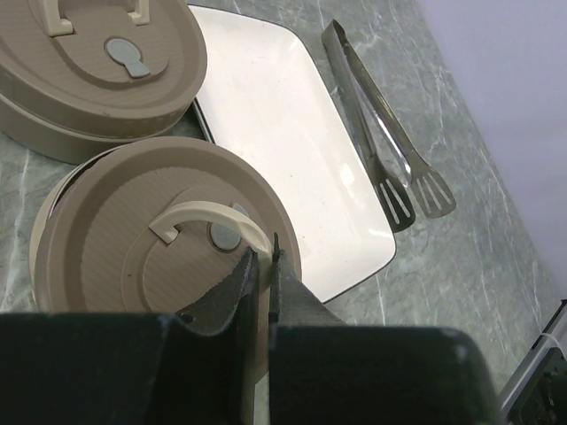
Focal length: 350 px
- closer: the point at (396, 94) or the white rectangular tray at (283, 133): the white rectangular tray at (283, 133)
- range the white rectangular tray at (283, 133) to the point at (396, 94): 276 mm
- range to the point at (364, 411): 29 mm
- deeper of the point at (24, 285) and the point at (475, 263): the point at (475, 263)
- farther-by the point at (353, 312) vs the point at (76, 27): 132 mm
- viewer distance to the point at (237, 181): 172 mm
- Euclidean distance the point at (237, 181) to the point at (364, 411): 150 mm
